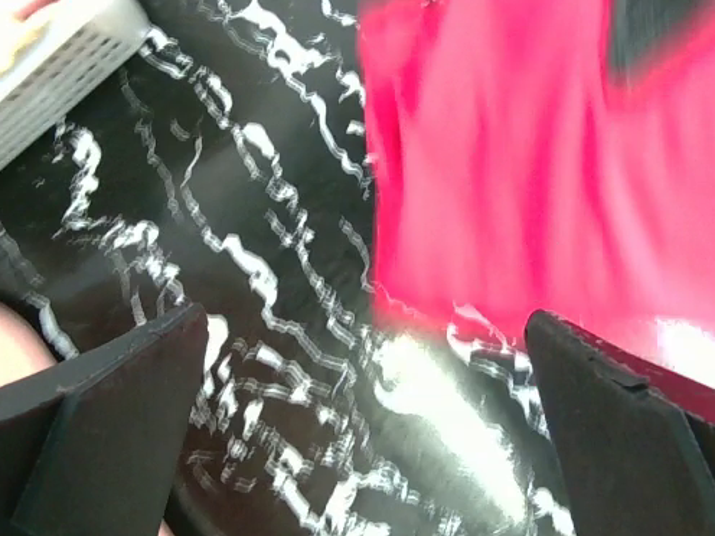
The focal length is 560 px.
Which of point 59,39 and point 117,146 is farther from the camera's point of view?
point 117,146

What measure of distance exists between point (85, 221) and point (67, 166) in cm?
4.1

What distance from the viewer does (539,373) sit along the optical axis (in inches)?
5.62

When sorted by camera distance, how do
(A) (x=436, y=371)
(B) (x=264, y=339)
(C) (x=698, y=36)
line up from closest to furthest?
1. (C) (x=698, y=36)
2. (A) (x=436, y=371)
3. (B) (x=264, y=339)

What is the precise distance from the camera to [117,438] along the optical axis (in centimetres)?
10.1

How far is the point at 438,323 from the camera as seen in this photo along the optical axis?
1.119 feet

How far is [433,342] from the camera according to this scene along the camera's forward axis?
34.3cm

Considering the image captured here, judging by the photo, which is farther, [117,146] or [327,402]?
[117,146]

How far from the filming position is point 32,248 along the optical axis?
1.305ft

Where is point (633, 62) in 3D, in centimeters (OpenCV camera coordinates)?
(12.5, -9.3, 24.6)

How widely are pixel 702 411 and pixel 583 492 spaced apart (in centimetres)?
4.1

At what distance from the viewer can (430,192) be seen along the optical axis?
30.5 cm

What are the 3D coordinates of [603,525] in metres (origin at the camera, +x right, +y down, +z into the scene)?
(0.046, 0.048, 0.104)

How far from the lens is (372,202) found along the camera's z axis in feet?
1.139

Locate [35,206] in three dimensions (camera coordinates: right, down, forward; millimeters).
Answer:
(-226, -43, 396)

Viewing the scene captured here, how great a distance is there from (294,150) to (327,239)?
6.1 centimetres

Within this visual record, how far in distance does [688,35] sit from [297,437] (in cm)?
30.4

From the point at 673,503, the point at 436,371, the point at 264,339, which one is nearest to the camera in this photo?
the point at 673,503

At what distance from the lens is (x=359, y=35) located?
0.345 metres

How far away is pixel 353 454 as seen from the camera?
1.167ft

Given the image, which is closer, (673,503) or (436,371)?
(673,503)

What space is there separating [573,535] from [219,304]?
25.8 cm

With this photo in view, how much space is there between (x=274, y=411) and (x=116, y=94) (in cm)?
23.8
